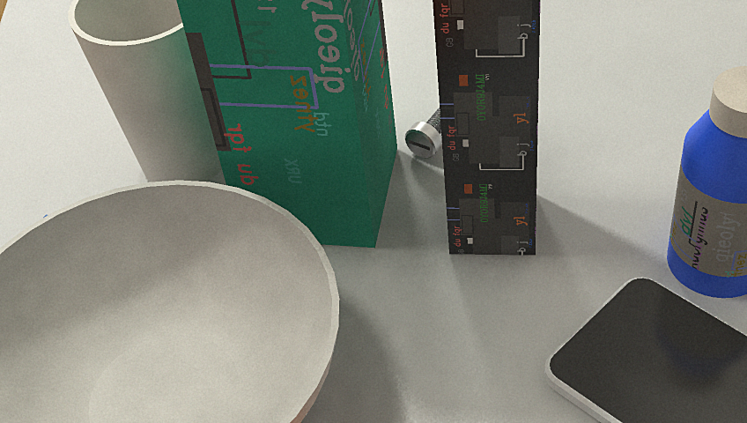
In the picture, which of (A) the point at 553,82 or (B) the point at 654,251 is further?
(A) the point at 553,82

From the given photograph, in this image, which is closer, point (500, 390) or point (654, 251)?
point (500, 390)

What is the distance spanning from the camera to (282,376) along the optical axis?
0.470 m

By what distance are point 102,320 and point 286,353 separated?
9.3 centimetres

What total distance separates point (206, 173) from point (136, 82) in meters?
0.077

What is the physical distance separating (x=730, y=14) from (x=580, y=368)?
0.280 meters

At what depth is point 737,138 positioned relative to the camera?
0.434m

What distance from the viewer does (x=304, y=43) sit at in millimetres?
446

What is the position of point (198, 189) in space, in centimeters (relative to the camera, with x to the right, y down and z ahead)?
(-8.1, -1.0, 49.6)

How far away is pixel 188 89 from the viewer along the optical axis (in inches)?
20.75

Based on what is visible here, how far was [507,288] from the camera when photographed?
50.7 cm

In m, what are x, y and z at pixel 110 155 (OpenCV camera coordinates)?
(-0.147, -0.031, 0.600)

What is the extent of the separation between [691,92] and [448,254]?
175mm

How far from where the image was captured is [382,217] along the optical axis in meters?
0.547

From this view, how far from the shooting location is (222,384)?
1.571 feet

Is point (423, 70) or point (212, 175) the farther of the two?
point (423, 70)

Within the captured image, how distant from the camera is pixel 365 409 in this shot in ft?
1.534
